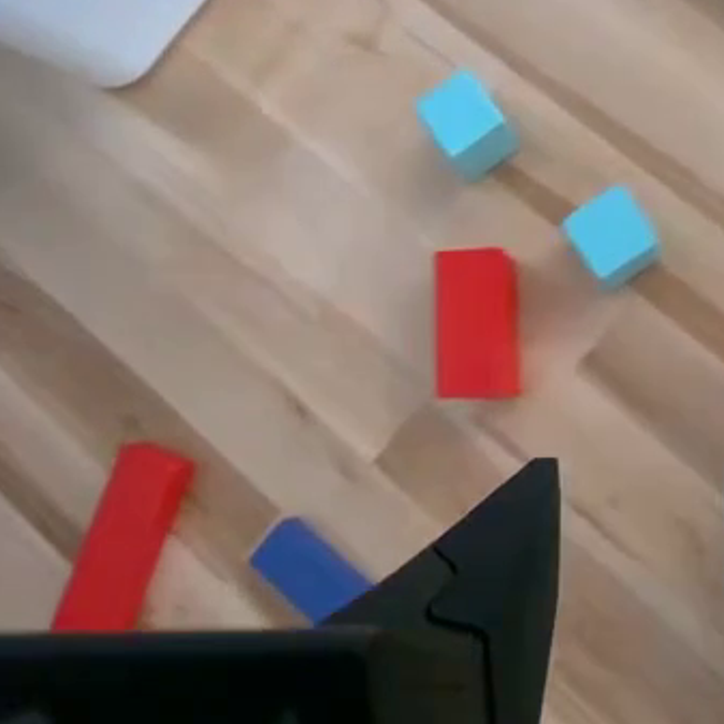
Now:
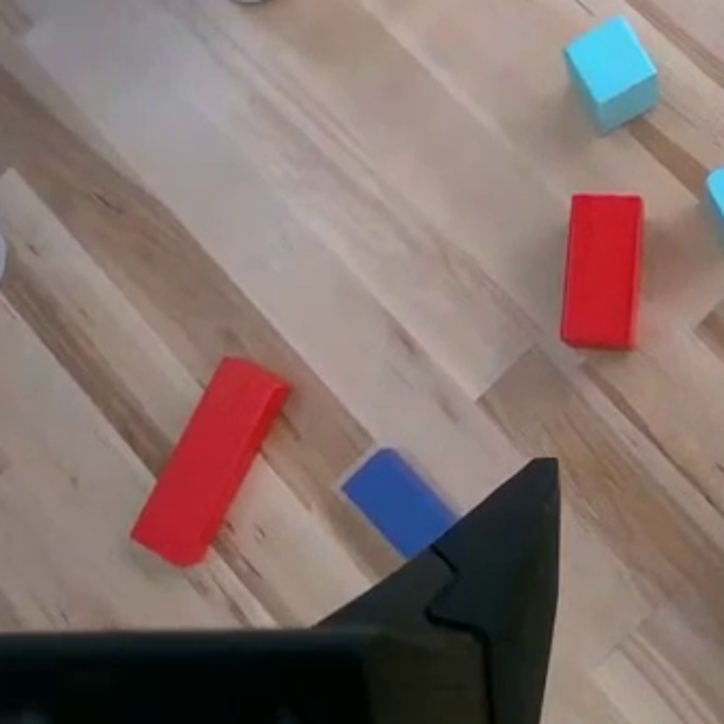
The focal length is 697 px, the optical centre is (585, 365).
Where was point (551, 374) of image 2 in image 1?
[442, 427]
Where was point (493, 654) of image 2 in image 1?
on the gripper
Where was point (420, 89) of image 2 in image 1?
[289, 157]
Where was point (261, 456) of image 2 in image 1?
[171, 535]
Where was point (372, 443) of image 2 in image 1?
[278, 513]
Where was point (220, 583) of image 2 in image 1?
hidden
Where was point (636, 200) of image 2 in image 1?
[498, 251]
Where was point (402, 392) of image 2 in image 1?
[301, 458]
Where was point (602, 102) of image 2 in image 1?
[454, 155]
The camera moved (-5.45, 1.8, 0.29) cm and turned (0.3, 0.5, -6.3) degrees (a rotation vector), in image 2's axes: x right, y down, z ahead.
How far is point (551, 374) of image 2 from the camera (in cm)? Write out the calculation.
Match in image 1: (442, 427)
Lens distortion: small
With the camera's turn undone = (442, 427) rotated by (-0.3, -0.5, 6.3) degrees = (429, 414)
Parallax in x = 429 - 551 = -122 px
Pixels from centre = 429 - 585 = -156 px
Depth = (focal length · move right - pixels from centre · move ahead) / parallax = (697 · (-5.45) - (-156) · 0.29) / (-122) = (-3798.65 - (-45.24)) / (-122) = -3753.41 / (-122) = 30.8 cm
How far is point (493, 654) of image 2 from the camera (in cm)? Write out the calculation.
Match in image 1: it moves with the camera, so can't triangulate
Depth ≈ 6.2 cm
